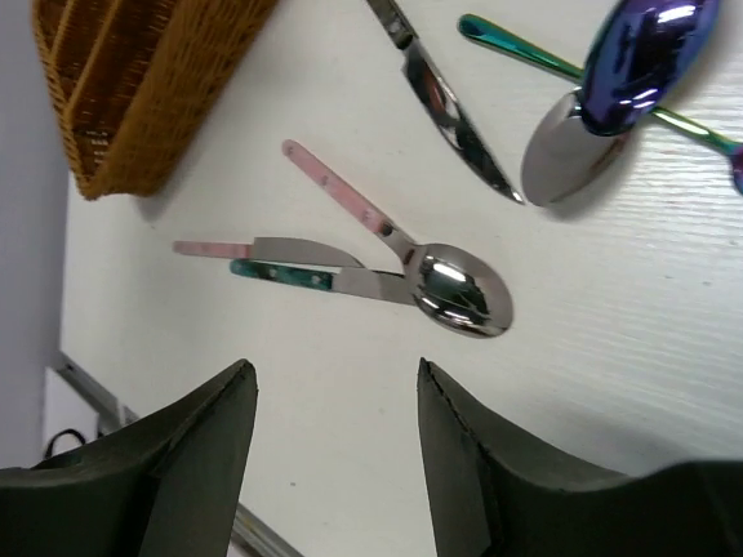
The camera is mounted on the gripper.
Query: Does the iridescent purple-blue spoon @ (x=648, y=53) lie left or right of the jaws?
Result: My answer: right.
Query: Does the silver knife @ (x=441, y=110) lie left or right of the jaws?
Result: My answer: right.
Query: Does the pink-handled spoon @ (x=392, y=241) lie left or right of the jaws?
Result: My answer: right.
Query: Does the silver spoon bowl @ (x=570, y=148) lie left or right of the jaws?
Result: My answer: right.
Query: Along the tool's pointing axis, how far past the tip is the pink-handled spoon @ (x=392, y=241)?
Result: The pink-handled spoon @ (x=392, y=241) is 0.145 m ahead.
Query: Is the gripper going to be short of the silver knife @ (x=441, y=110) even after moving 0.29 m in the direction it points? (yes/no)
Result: no
